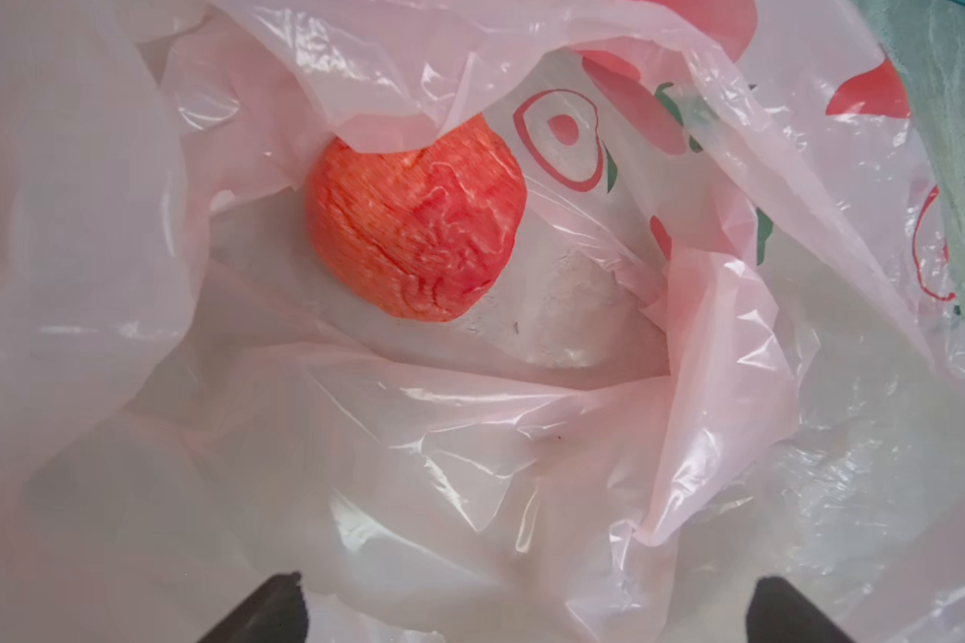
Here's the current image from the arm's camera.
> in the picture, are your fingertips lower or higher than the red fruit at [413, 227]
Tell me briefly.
In the picture, the fingertips appear lower than the red fruit at [413, 227].
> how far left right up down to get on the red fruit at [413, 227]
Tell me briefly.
35mm left and 35mm up, roughly.
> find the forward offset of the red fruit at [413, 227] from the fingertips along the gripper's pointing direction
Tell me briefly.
83mm in the pointing direction.
